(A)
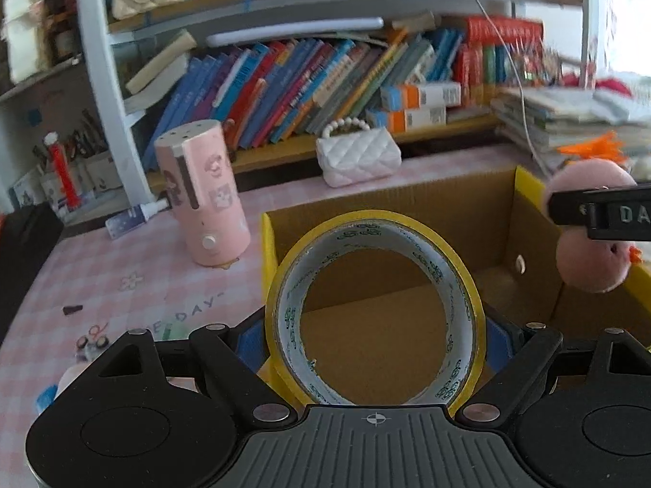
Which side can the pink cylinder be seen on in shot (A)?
left
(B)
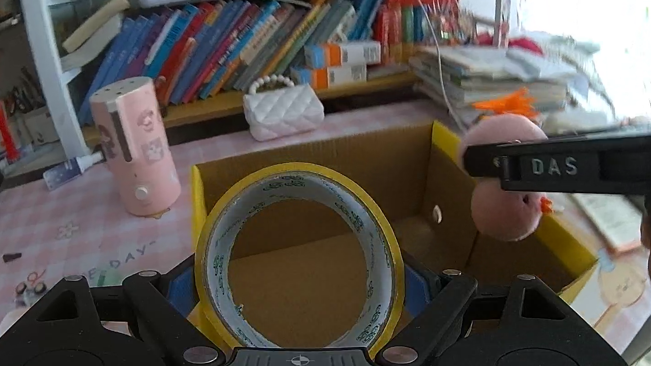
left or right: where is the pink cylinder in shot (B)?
left
